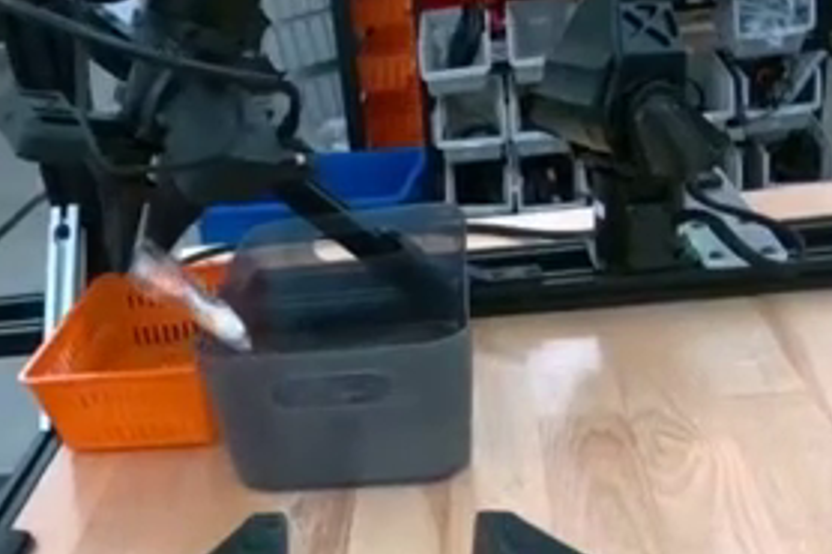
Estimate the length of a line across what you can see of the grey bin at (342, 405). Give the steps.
Actual span ≈ 12.5 cm
Opposite edges: (202, 358), (468, 340)
Apparent span = √((468 − 202)² + (358 − 340)²) = 267 px
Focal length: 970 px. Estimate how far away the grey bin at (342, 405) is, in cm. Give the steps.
Distance = focal length × actual span / apparent span = 970 × 12.5 / 267 = 45.4 cm
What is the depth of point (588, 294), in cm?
62.0
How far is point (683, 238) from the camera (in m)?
0.62
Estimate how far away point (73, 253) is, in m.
0.63
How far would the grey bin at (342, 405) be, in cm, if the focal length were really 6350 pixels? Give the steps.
Distance = focal length × actual span / apparent span = 6350 × 12.5 / 267 = 297.3 cm
